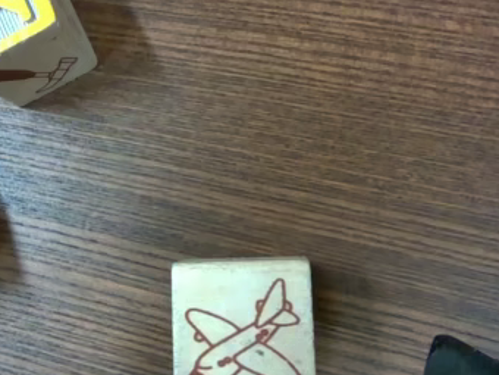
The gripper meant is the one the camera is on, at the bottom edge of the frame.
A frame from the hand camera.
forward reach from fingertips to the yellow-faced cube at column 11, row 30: 4.9 cm.
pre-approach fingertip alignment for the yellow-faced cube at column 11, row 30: 4.6 cm left, then 5.7 cm up.
